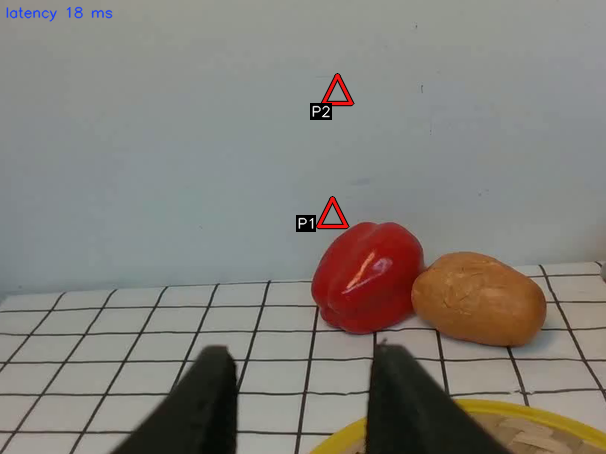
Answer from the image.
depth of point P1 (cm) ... 59
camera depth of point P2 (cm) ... 54
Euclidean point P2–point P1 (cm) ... 11
